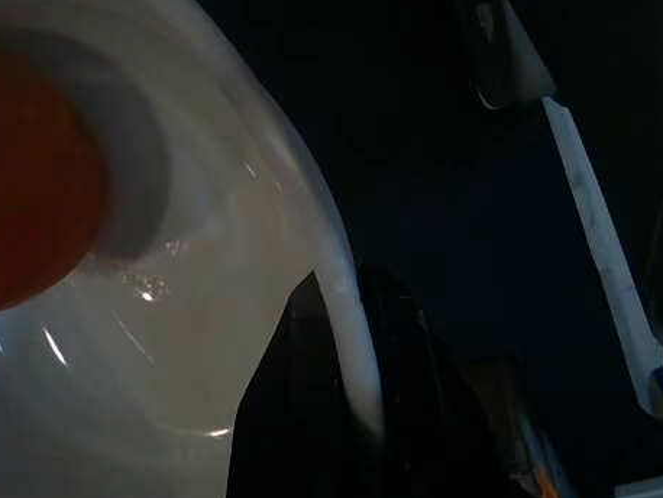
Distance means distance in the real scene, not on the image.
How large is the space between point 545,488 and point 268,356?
13.58 inches

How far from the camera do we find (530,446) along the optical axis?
0.381 metres

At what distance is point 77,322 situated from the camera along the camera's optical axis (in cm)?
15.2

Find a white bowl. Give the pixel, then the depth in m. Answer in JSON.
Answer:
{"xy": [206, 345], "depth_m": 0.136}

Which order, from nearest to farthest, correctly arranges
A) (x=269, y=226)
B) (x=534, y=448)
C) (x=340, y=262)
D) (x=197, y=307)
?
1. (x=340, y=262)
2. (x=269, y=226)
3. (x=197, y=307)
4. (x=534, y=448)

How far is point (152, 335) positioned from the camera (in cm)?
14.5

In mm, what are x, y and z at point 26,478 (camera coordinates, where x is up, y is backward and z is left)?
(-59, -150, 78)

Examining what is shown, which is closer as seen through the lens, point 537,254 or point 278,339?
point 278,339

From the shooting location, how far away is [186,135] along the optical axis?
0.384 feet

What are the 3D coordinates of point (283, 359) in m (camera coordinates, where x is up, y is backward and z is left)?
(-0.014, -0.073, 0.006)

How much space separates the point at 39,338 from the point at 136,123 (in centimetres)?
7.2

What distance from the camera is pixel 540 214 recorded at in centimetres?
40.2

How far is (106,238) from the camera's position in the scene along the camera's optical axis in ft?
0.453

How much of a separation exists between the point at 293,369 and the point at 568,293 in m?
0.384

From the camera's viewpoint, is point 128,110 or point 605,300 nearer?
point 128,110

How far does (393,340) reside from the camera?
2.87 inches

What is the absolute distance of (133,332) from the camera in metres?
0.148

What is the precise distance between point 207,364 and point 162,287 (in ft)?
0.068
